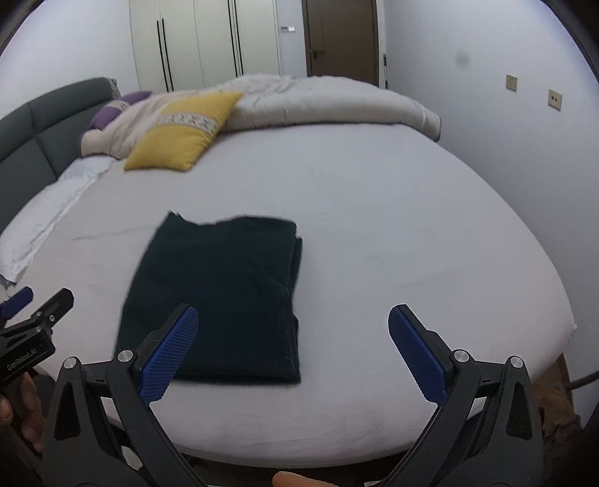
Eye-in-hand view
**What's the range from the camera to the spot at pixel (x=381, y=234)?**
About 0.387 m

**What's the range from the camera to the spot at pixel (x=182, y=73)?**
About 1.762 m

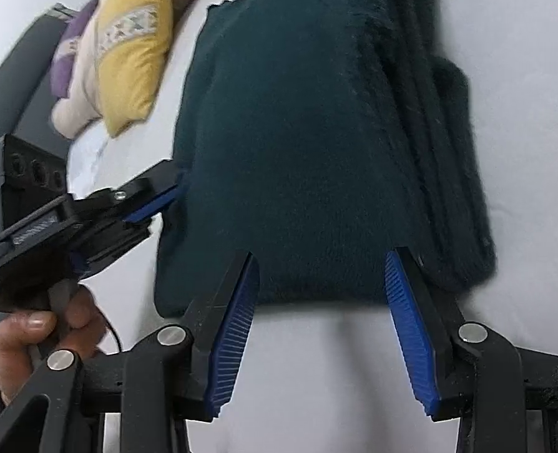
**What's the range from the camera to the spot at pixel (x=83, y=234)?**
About 0.232 m

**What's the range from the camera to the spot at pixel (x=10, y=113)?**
About 1.681 m

